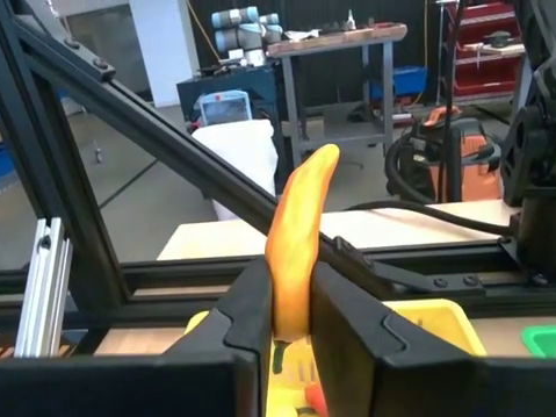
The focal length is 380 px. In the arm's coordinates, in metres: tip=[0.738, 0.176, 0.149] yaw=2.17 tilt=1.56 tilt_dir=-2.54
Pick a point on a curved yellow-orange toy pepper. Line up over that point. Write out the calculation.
Curved yellow-orange toy pepper: at (297, 237)
Spot straight below the gripper: (294, 275)
Offset right in the image ≈ 0.003 m
Offset up in the image ≈ -0.004 m
Image right, in the arm's axes = (cos(yaw), sin(yaw)) = (cos(2.17), sin(2.17)) = (-0.564, 0.826)
Image up, in the arm's axes = (-sin(yaw), cos(yaw)) = (-0.826, -0.564)
Move = offset right × image right + offset up × image up = 0.003 × (-0.564, 0.826) + (-0.004) × (-0.826, -0.564) = (0.002, 0.005) m
Target = tip + move = (0.738, 0.176) + (0.002, 0.005) = (0.740, 0.181) m
Length of the move = √(0.002² + 0.005²) = 0.005 m
Already lined up (within 0.02 m)? 0.005 < 0.02, so yes
